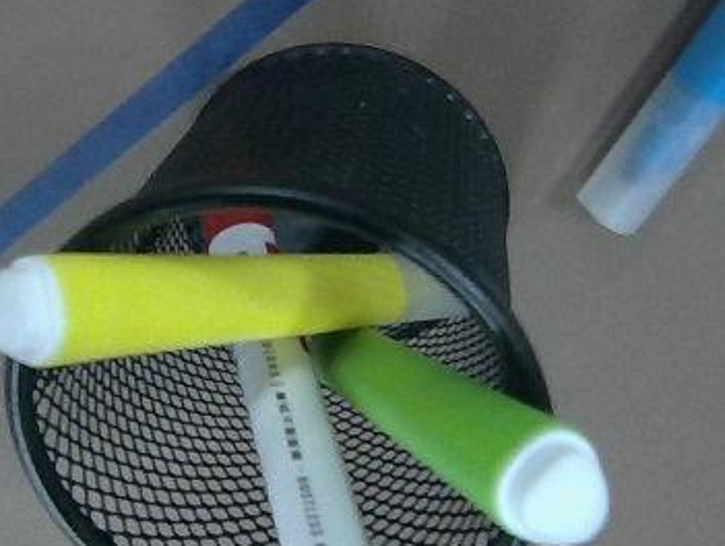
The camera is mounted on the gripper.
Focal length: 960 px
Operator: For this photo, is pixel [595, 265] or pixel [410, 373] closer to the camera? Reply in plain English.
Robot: It's pixel [410, 373].
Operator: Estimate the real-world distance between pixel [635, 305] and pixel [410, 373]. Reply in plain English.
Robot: About 10.6 centimeters apart.
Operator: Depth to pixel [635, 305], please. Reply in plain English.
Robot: Pixel [635, 305] sits about 24.6 centimeters away.
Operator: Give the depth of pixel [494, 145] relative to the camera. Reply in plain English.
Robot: Roughly 22.9 centimeters from the viewpoint.
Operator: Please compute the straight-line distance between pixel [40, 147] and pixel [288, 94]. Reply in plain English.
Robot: The distance is about 8.0 centimeters.
